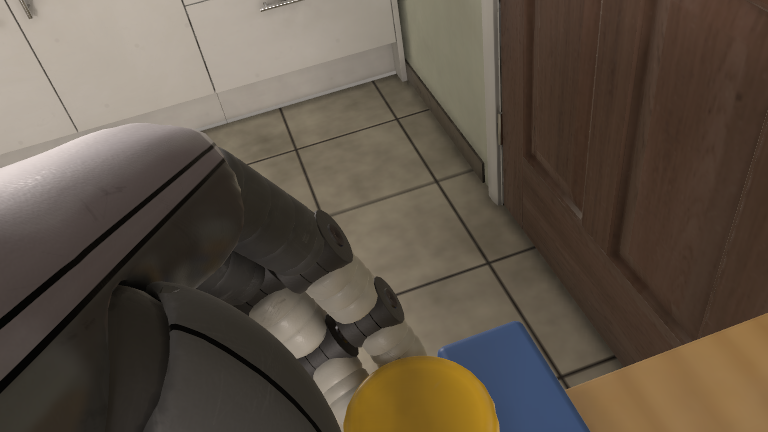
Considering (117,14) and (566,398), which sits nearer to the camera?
(566,398)

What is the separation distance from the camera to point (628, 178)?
3.568ft

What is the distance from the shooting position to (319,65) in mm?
2169

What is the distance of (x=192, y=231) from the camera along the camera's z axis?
0.098m

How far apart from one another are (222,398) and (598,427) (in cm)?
31.0

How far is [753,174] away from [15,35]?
179.2 centimetres

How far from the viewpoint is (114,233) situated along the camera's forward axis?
79 millimetres

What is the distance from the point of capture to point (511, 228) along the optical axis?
1.649m

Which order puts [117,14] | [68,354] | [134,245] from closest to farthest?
[68,354]
[134,245]
[117,14]

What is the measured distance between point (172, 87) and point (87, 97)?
0.795ft

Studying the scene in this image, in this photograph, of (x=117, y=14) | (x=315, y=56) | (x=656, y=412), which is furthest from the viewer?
(x=315, y=56)

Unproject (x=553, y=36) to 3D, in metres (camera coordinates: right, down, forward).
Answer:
(0.303, -0.321, 1.168)

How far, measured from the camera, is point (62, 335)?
0.062 meters

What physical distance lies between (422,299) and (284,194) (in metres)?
1.391

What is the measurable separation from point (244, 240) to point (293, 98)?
2.132 metres

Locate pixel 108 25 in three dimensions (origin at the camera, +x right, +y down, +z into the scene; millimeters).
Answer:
(-767, -531, 1819)

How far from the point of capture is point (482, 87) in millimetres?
1581

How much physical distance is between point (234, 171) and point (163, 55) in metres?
1.948

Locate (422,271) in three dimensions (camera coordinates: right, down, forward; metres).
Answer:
(0.093, 0.135, 1.584)

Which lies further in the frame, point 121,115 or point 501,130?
point 121,115

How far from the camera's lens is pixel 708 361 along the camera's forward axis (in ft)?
1.183

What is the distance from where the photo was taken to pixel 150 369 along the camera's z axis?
0.239ft
